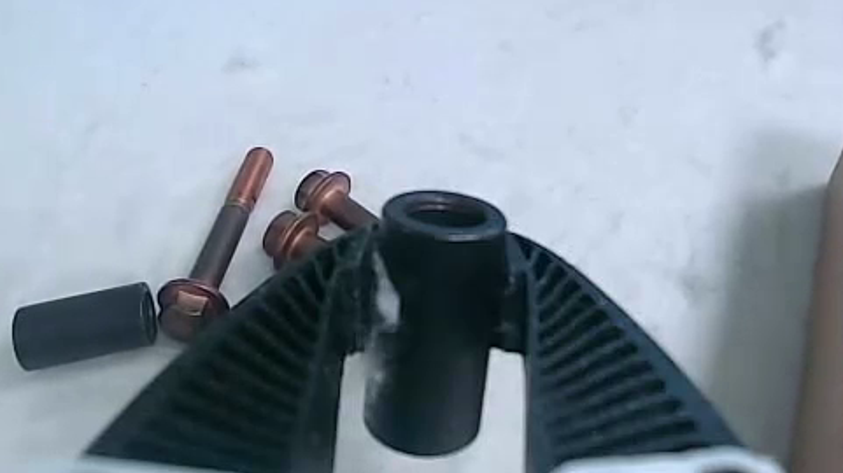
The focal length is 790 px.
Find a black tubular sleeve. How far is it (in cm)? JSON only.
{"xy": [432, 377], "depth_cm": 12.9}
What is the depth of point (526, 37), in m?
0.334
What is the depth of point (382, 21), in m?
0.343
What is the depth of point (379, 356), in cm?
13.1
